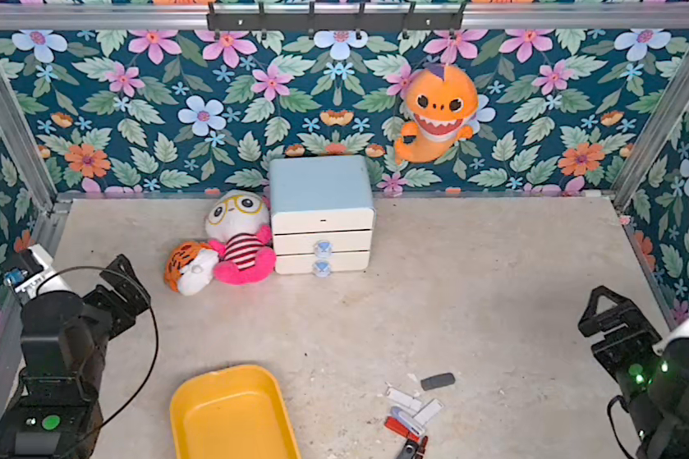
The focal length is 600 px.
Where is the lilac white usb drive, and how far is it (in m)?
(433, 407), 0.943 m
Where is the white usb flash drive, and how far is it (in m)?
(397, 398), 0.947 m
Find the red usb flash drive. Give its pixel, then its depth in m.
(396, 424), 0.919 m
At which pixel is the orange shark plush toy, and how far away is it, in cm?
(442, 107), 98.5 cm
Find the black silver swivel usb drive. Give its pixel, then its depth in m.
(410, 456), 0.885 m
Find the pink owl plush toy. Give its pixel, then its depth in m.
(240, 226), 1.085 m
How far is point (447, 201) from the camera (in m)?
1.229
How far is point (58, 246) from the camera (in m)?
1.163
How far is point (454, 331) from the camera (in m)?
1.032
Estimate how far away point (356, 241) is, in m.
1.047
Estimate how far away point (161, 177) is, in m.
1.236
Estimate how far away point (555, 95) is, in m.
1.094
